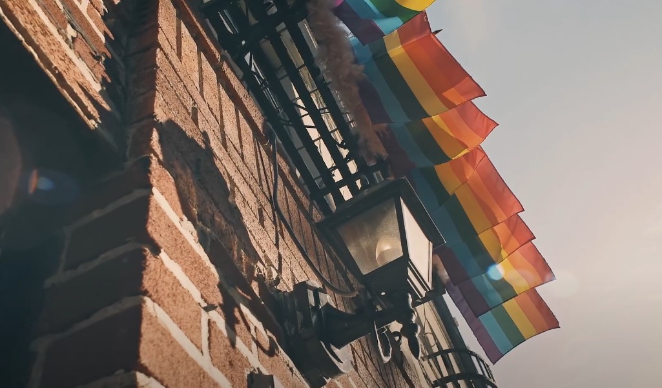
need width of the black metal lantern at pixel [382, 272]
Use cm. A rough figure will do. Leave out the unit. 29
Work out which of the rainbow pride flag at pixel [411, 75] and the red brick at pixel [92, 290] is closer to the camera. red brick
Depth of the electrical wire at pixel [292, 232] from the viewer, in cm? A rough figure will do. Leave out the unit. 179
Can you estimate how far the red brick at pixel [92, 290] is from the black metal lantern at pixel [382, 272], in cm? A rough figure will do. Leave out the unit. 74
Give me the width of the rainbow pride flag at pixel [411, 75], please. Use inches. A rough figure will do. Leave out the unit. 20
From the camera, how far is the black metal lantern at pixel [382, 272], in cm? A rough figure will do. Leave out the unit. 165
